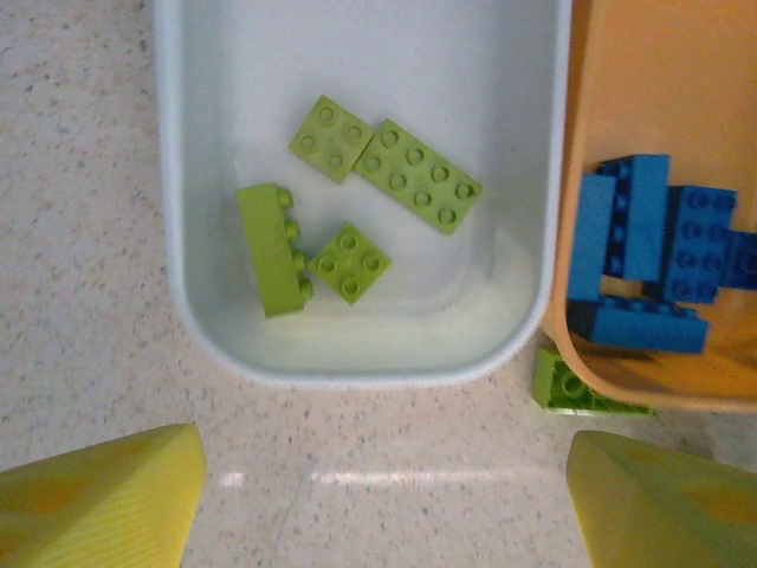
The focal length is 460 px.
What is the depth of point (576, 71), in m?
0.192
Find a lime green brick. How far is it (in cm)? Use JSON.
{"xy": [395, 162], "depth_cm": 24.0}
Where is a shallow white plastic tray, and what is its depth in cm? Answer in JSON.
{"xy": [466, 71], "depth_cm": 24.3}
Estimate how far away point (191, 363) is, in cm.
26.0
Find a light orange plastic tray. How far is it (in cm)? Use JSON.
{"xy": [664, 71], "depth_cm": 25.2}
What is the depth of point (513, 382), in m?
0.276
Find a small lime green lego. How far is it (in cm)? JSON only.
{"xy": [279, 265], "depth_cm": 22.1}
